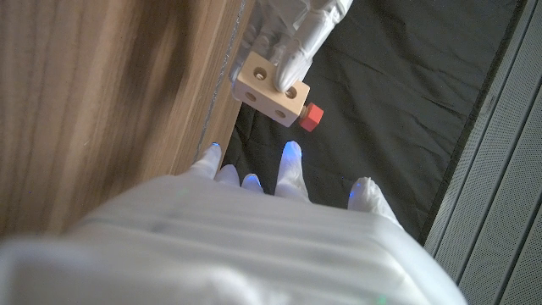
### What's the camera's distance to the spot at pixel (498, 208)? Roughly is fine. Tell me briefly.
The depth is 45 inches.

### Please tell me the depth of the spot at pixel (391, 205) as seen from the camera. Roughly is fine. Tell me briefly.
It's 28 inches away.

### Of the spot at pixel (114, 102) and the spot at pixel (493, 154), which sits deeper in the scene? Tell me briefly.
The more distant is the spot at pixel (493, 154).

